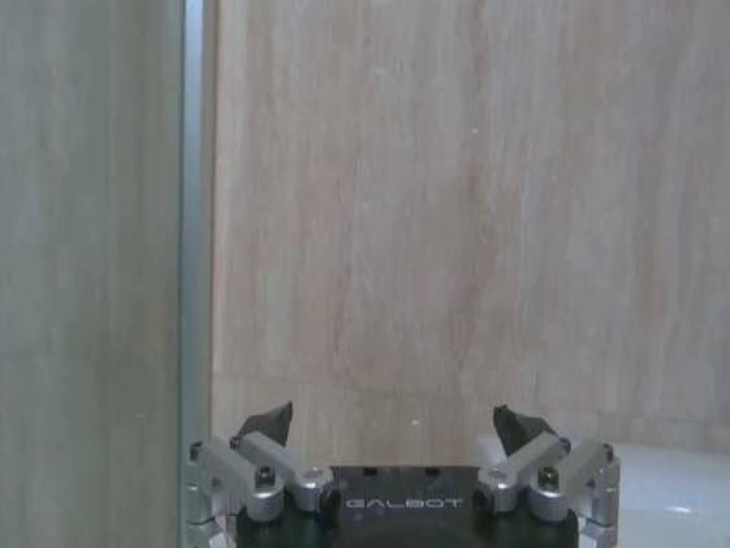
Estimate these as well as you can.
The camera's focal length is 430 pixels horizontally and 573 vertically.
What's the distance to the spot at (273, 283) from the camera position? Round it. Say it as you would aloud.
Sixty centimetres
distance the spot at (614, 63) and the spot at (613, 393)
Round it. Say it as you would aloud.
Thirty-five centimetres
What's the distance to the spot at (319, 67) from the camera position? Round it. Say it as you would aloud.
Fifty-eight centimetres
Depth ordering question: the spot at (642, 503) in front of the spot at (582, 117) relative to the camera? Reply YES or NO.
YES
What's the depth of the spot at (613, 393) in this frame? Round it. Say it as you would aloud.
Fifty-nine centimetres
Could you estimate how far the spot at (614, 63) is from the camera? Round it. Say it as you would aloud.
Fifty-six centimetres
